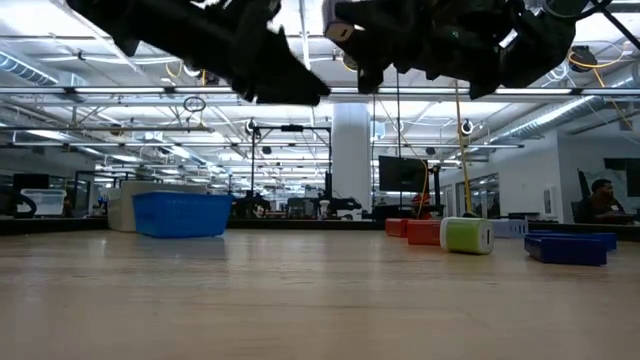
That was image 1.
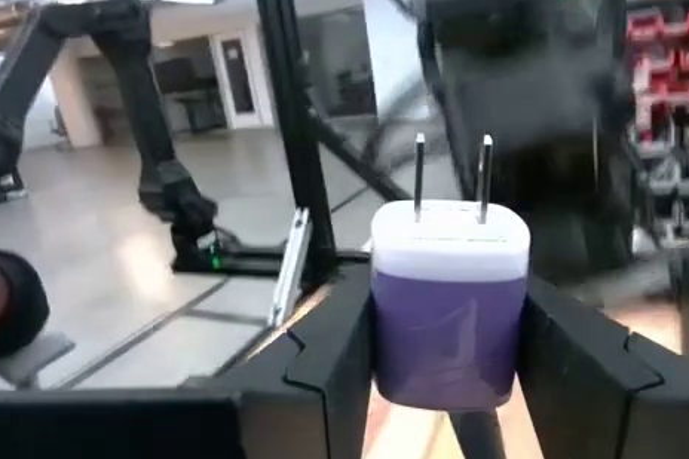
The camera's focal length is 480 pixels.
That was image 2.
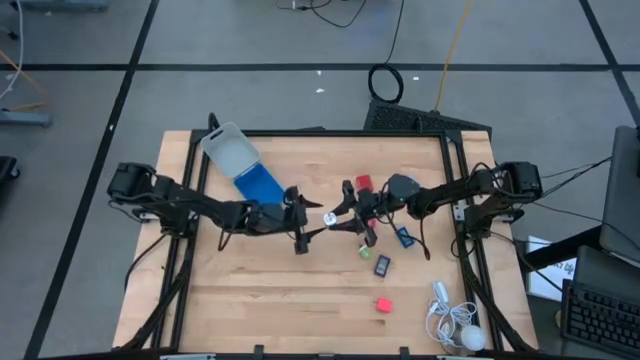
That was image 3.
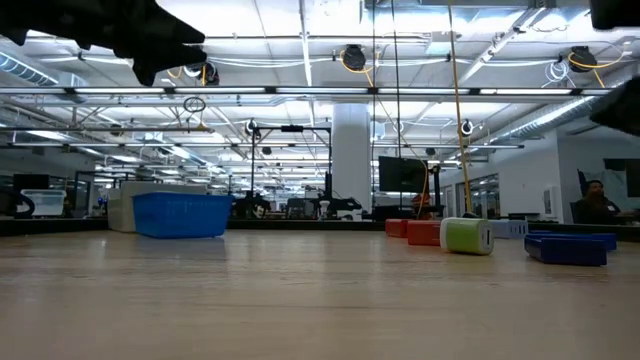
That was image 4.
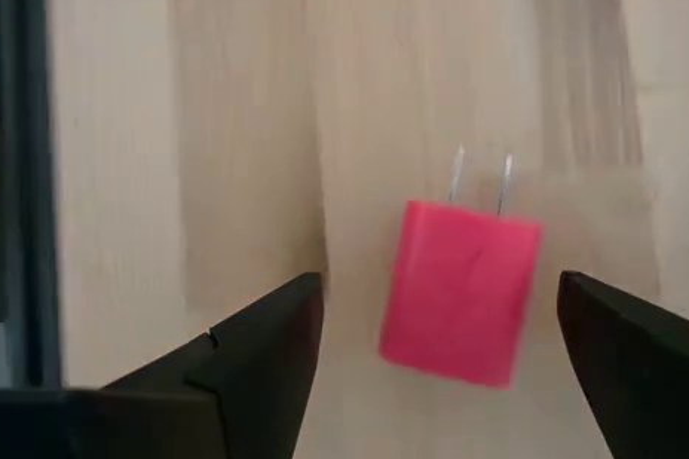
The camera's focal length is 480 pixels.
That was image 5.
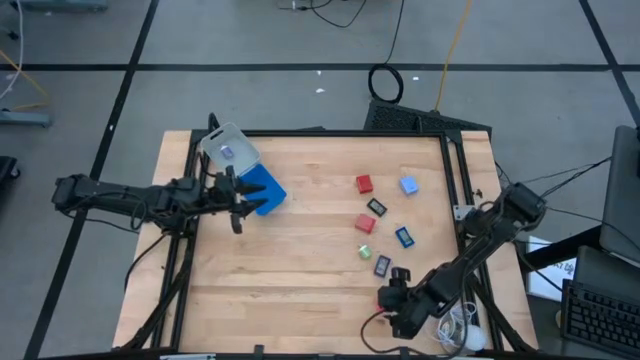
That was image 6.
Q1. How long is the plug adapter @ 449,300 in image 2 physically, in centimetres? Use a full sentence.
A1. A ruler laid along the plug adapter @ 449,300 in image 2 would read about 4.1 cm.

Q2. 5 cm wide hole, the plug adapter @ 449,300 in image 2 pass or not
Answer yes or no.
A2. Yes

